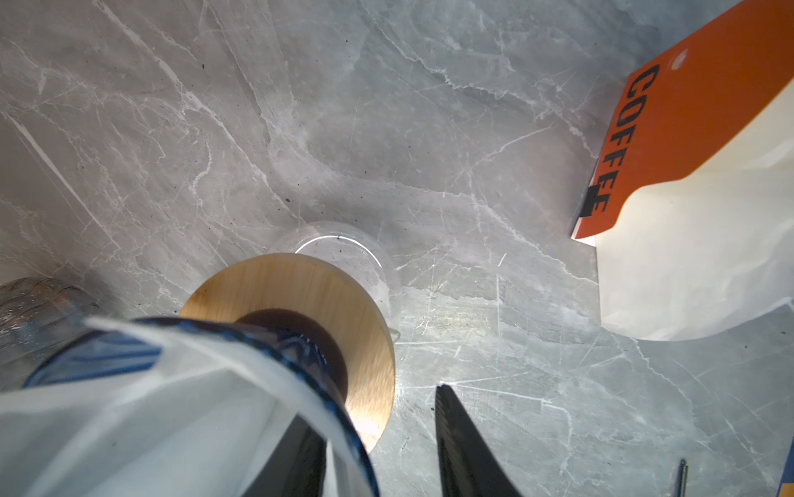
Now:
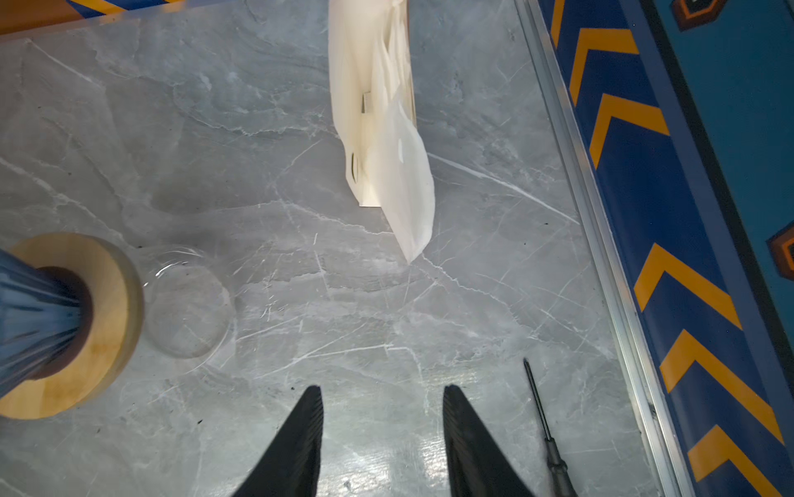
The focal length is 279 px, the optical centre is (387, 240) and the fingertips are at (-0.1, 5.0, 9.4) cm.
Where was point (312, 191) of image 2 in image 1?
[515, 197]
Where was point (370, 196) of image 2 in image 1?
[592, 237]
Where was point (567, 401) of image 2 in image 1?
out of view
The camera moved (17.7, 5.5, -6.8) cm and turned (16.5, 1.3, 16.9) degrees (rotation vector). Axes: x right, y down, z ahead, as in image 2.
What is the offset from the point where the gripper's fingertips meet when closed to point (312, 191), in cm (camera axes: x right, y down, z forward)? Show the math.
In image 1: (515, 197)
Lens distortion: small
With the camera's turn undone = (515, 197) rotated by (-16.5, -1.3, -16.9) degrees = (499, 243)
Disparity in x = 499 - 312 = 187 px
Pixels from centre = 499 - 387 = 112 px
Depth = (focal length * move right - pixels from centre * move ahead) / disparity = (279 * 17.7 - 112 * (-6.8)) / 187 = (4938.3 - (-761.6)) / 187 = 5699.9 / 187 = 30.5 cm
Right of the camera ~ -8.3 cm
Down from the camera ~ -5.0 cm
From the fingertips = (right, down, depth) - fingertips = (-8.3, -5.0, 30.5) - (-0.1, 5.0, 9.4) = (-8.2, -10.0, 21.1) cm
Between the fingers? no
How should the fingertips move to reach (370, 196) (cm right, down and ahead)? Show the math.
In image 1: (592, 237)
Lens distortion: small
With the camera's turn undone = (592, 237) rotated by (-16.5, -1.3, -16.9) degrees = (586, 258)
Disparity in x = 586 - 370 = 216 px
Pixels from centre = 586 - 387 = 199 px
Depth = (focal length * move right - pixels from centre * move ahead) / disparity = (279 * 17.7 - 199 * (-6.8)) / 216 = (4938.3 - (-1353.2)) / 216 = 6291.5 / 216 = 29.1 cm
Right of the camera ~ -1.8 cm
Down from the camera ~ -4.4 cm
From the fingertips = (right, down, depth) - fingertips = (-1.8, -4.4, 29.1) - (-0.1, 5.0, 9.4) = (-1.7, -9.4, 19.7) cm
Between the fingers? no
